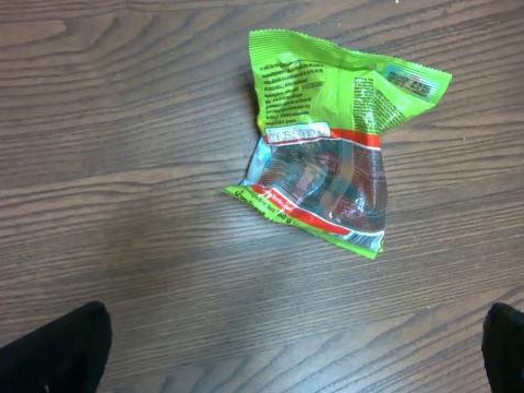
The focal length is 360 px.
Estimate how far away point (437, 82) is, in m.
0.236
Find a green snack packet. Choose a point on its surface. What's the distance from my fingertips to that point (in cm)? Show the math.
Where the fingertips would meet: pixel (288, 323), depth: about 9.5 cm
Green snack packet: pixel (337, 93), depth: about 24.7 cm
Forward = object depth - fingertip depth = 24.7 - 9.5 = 15.2 cm
Right of the fingertips: about 3.3 cm
Down from the fingertips: about -10.7 cm
Straight-line distance = sqrt(forward^2 + right^2 + down^2) = sqrt(15.2^2 + 3.3^2 + (-10.7)^2) = 18.9 cm
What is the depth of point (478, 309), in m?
0.324
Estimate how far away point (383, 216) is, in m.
0.283
